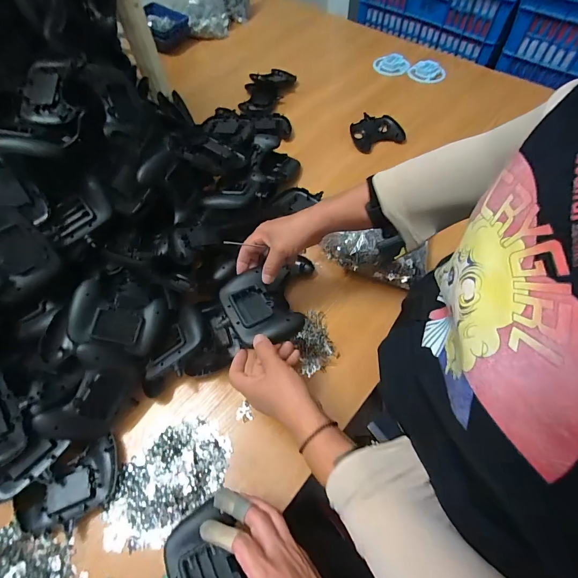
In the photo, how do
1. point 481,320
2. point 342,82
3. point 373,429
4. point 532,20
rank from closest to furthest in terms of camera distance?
point 481,320 < point 373,429 < point 342,82 < point 532,20

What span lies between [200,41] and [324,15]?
1.396 ft

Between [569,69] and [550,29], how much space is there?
13.9 cm

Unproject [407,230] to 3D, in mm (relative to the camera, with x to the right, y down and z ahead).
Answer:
(145, -72, 413)

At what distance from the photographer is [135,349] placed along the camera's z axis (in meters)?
0.476

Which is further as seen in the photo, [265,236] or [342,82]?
[342,82]

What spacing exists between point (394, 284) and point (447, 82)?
0.721m

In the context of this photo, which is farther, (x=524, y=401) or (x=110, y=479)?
(x=110, y=479)

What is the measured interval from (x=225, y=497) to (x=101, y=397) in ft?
0.716

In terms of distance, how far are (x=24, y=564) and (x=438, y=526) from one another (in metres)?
0.469

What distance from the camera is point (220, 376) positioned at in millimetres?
518

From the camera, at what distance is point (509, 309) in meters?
0.190

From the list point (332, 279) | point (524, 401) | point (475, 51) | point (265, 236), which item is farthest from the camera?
point (475, 51)

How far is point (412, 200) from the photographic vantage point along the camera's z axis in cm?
39.2

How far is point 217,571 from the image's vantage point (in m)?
0.346

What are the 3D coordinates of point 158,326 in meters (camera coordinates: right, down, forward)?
(-0.195, 0.056, 0.506)

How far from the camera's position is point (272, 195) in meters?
0.667

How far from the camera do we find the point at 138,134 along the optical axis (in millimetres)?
576

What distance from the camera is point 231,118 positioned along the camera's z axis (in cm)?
73.5

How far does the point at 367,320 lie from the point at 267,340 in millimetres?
215

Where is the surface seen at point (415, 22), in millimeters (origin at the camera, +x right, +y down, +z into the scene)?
(479, -1011, 1282)

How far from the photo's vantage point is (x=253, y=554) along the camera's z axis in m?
0.307
